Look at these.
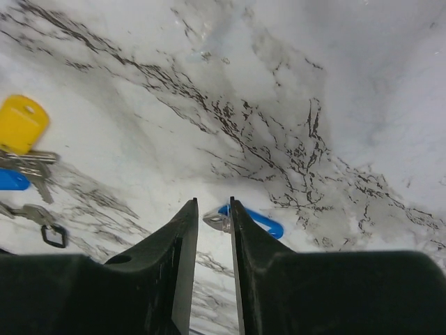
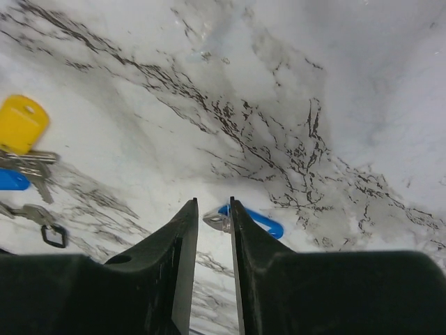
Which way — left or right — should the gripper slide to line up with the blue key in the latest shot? left
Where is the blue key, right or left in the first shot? left
